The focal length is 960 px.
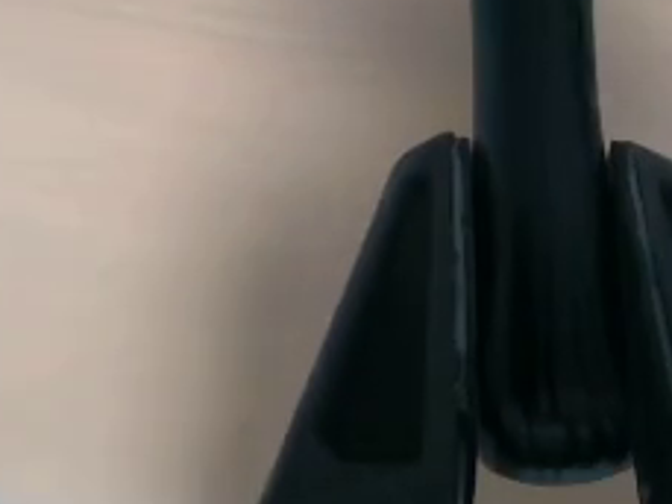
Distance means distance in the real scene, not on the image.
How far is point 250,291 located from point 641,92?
0.310ft

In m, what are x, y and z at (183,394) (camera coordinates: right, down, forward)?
(-0.028, 0.026, 0.187)

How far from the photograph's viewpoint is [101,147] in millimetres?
212

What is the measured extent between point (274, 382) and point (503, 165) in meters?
0.082

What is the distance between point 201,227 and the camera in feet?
0.660

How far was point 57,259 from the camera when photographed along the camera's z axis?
0.201m

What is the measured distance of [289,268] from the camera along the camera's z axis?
19.5cm

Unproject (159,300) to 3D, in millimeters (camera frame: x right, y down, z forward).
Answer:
(-34, 9, 195)

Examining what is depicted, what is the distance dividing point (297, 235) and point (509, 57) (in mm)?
81

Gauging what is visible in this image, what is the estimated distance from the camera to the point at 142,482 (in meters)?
0.183

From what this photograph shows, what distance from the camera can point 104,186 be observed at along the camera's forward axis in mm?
208

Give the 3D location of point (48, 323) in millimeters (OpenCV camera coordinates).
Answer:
(-55, 14, 196)

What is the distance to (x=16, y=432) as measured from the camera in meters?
0.189

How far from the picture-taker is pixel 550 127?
122 mm

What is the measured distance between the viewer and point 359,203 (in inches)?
7.86
